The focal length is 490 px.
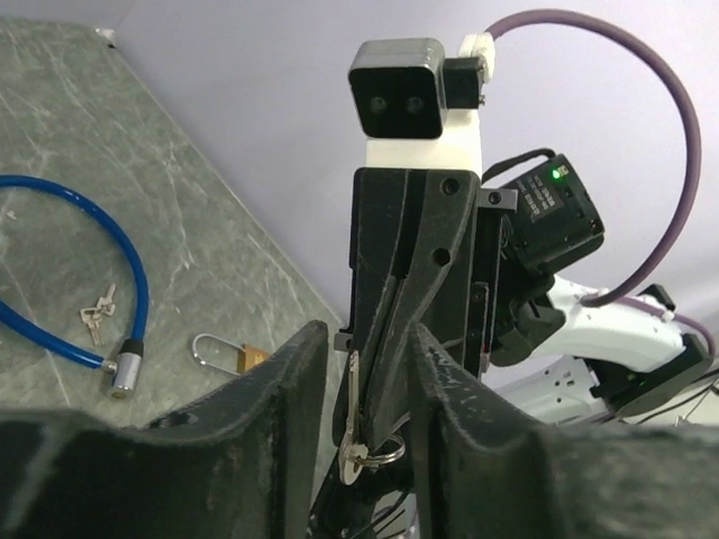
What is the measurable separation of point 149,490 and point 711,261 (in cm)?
90.5

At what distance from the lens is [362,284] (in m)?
0.20

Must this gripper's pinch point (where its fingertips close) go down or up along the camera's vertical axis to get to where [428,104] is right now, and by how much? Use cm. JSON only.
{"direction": "up", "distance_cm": 9.5}

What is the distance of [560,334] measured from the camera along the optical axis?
379mm

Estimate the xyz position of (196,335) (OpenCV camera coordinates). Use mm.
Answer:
(-195, 79, 591)

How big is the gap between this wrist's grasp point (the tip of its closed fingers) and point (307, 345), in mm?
36

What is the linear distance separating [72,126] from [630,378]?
713 mm

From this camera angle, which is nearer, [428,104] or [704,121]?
[428,104]

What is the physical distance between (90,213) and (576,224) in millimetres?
523

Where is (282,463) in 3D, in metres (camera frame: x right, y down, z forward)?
(-0.013, 0.032, 0.081)

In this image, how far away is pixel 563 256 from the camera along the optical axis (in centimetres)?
30.5

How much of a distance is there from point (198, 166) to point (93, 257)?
0.936ft

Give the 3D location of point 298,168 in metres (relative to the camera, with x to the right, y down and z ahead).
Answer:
(-0.102, -0.169, 0.826)

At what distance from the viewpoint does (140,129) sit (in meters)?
0.72

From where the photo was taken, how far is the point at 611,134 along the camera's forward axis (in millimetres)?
693

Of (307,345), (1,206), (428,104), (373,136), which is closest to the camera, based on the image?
(307,345)

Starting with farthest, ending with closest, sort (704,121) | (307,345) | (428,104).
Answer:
(704,121) > (428,104) > (307,345)

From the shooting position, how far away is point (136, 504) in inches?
1.64

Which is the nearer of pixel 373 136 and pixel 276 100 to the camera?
pixel 373 136

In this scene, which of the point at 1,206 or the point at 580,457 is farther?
the point at 1,206

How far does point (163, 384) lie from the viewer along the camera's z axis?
0.52 metres

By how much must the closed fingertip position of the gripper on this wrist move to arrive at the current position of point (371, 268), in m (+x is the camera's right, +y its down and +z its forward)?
(0.003, -0.019, 0.057)

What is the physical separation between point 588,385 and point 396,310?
404 mm

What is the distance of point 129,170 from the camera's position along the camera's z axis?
660 millimetres

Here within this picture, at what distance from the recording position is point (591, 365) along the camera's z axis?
0.51 m

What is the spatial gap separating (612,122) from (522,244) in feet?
1.71

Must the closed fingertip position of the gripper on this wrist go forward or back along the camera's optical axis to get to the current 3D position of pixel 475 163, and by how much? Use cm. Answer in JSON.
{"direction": "forward", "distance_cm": 8.7}
